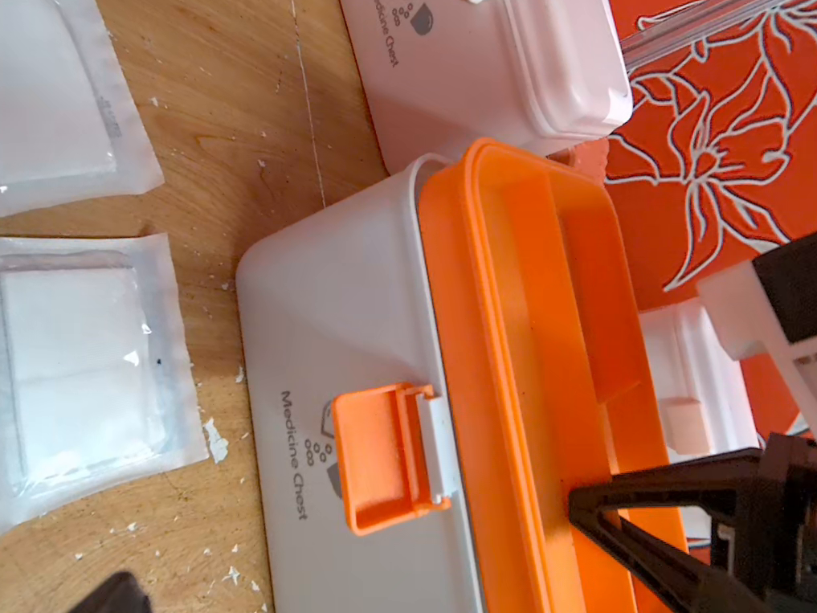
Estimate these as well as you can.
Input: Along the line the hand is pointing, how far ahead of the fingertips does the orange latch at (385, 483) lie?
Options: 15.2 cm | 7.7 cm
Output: 7.7 cm
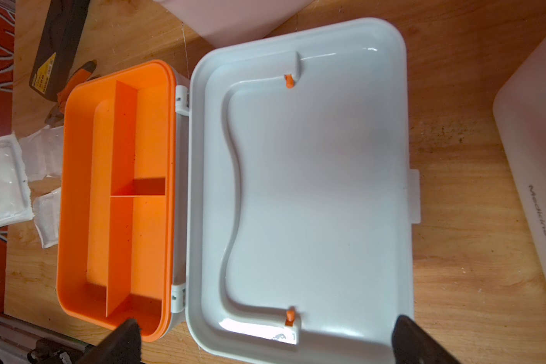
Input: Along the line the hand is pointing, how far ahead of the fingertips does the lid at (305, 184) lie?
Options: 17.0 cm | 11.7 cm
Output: 11.7 cm
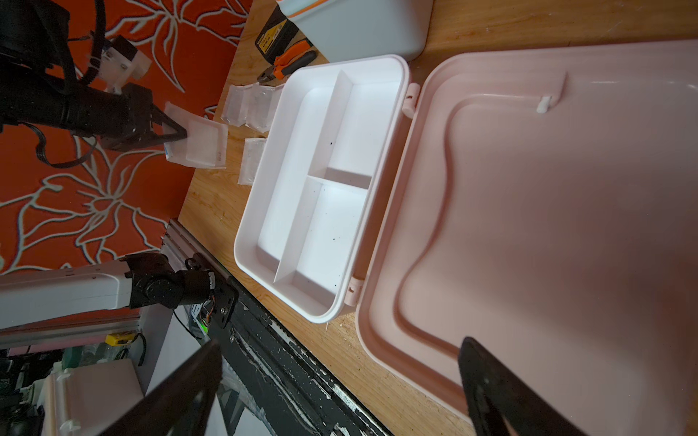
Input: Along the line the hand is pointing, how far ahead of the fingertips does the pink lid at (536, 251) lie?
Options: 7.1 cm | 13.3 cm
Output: 7.1 cm
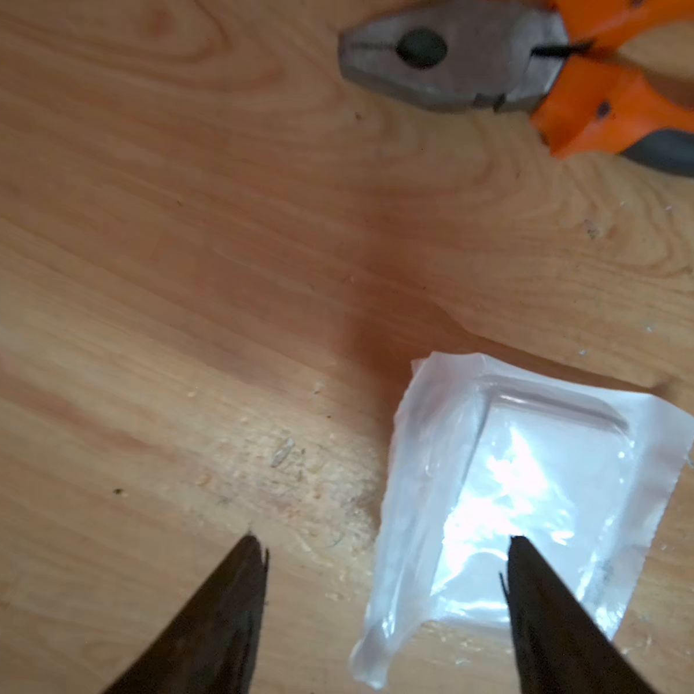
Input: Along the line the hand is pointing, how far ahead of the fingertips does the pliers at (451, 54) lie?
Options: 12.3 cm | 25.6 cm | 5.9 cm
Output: 5.9 cm
